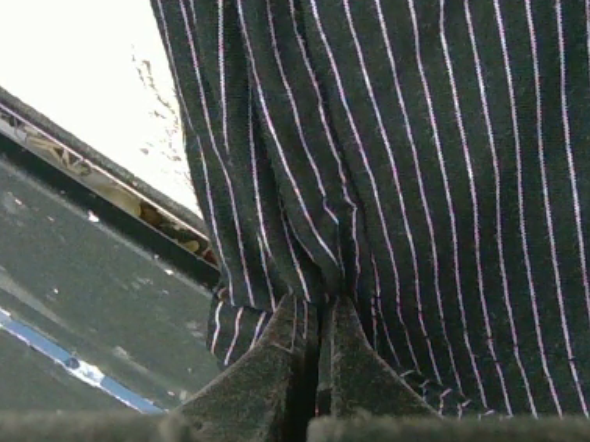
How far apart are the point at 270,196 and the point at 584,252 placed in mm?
62

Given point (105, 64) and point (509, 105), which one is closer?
point (509, 105)

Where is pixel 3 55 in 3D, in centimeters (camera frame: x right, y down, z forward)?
(-6.9, -3.9, 15.1)

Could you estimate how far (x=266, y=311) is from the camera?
14.4cm

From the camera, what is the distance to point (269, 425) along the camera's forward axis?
73mm

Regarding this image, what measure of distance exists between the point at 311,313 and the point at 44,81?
0.085m

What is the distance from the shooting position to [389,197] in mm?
119

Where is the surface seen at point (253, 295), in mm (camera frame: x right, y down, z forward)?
(-9, 17, 143)

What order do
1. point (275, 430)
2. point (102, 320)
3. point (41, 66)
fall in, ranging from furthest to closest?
point (102, 320)
point (41, 66)
point (275, 430)

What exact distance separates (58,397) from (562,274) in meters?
0.179

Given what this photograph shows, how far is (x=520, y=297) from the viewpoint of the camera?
0.120 m

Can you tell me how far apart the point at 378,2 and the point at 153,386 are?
0.491 feet

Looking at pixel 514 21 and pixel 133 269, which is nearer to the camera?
pixel 514 21

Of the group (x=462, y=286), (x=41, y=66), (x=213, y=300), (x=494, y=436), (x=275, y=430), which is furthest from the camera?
(x=213, y=300)

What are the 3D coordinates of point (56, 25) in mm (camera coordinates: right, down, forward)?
(-53, -44, 142)

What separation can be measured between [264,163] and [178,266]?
0.062m

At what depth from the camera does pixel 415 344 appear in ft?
0.442

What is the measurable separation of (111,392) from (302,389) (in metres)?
0.139

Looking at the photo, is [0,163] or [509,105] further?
[0,163]

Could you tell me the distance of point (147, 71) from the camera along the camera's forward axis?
140 millimetres

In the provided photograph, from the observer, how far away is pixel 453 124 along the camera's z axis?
0.108 m

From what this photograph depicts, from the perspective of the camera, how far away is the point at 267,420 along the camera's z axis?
0.074 metres

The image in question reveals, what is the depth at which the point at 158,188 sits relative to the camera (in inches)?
6.19
